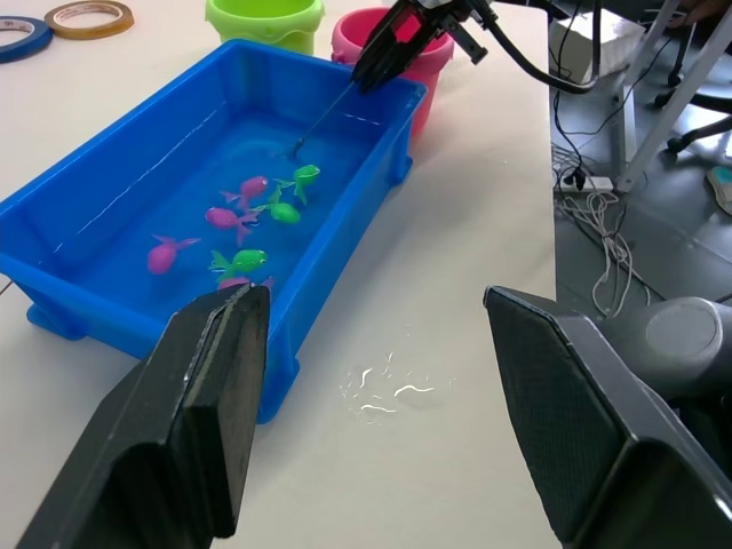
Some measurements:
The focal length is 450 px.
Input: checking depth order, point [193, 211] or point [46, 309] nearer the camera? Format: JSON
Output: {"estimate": "point [46, 309]"}
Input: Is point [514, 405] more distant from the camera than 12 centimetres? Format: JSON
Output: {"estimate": false}
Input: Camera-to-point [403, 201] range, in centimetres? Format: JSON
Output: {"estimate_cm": 39.7}
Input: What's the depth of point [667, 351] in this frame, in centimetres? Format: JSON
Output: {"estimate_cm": 38.7}
